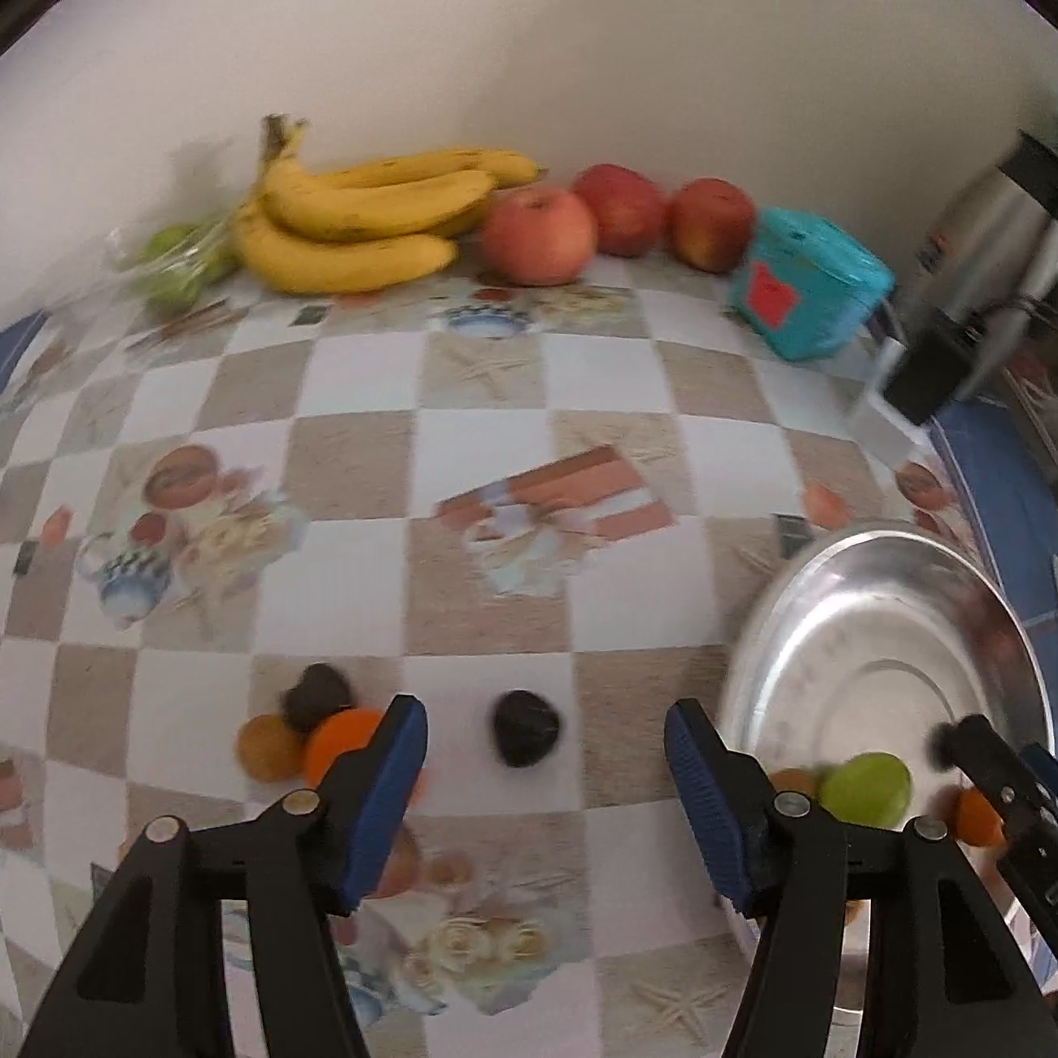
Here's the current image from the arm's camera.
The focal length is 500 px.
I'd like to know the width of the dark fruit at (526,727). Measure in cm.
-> 2.5cm
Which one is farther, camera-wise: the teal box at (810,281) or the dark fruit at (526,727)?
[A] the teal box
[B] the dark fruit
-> A
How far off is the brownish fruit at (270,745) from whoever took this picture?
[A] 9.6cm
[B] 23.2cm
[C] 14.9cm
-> C
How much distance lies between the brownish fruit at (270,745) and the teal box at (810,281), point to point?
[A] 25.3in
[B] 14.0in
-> B
